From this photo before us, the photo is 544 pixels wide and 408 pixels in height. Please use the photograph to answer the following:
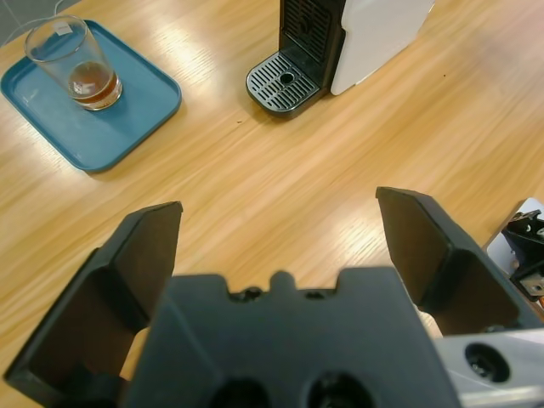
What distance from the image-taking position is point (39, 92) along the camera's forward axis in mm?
346

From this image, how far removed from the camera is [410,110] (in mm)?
359

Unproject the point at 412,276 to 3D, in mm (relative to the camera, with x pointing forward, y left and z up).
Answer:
(91, -49, -20)

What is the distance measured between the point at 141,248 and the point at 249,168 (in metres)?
0.25

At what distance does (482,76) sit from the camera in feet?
1.25

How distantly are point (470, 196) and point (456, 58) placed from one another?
0.769ft

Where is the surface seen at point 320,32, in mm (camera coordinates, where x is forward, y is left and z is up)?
(273, -47, 204)

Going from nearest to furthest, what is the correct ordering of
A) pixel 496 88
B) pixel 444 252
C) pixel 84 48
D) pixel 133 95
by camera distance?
pixel 444 252
pixel 84 48
pixel 133 95
pixel 496 88

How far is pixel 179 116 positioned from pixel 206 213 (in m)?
0.15

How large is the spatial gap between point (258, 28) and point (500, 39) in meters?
0.40

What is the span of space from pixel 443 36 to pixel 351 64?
0.22 meters

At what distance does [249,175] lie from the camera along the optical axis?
325mm

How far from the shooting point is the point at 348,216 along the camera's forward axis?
0.31 metres

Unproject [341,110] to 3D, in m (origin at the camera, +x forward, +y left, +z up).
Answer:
(0.356, -0.090, 0.154)

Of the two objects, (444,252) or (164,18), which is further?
(164,18)

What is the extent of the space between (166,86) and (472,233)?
0.45 metres

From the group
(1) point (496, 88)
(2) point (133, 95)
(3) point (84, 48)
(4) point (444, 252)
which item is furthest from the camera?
(1) point (496, 88)

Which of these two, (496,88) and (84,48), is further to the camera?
(496,88)

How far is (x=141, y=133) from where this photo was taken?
33.4cm

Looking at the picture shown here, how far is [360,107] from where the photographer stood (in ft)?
1.18

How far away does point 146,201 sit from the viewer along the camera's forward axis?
31.1 centimetres

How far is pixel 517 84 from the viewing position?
1.244 ft

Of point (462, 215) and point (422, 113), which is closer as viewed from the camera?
point (462, 215)
